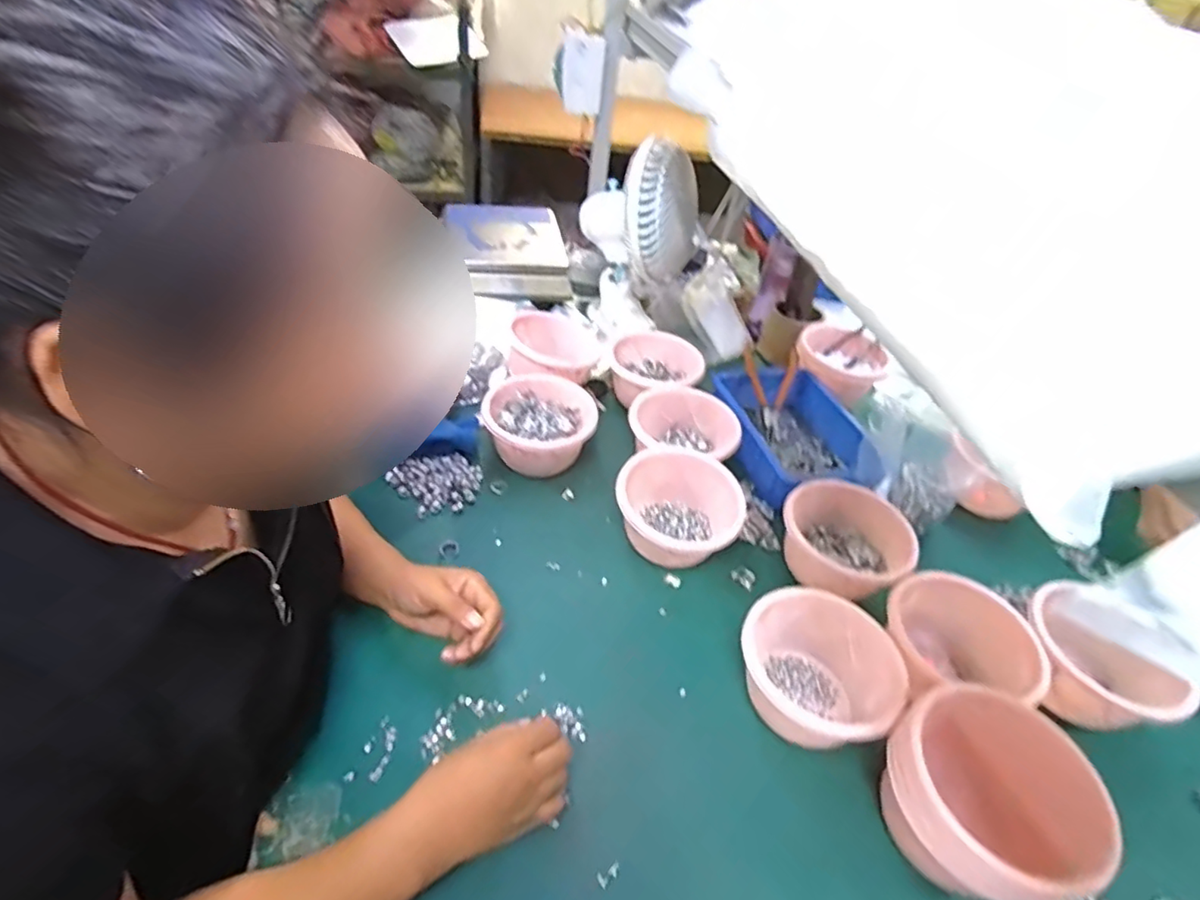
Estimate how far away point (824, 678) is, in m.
0.54
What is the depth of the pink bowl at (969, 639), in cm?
62.3
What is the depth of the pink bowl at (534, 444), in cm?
81.9
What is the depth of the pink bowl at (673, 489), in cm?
72.1
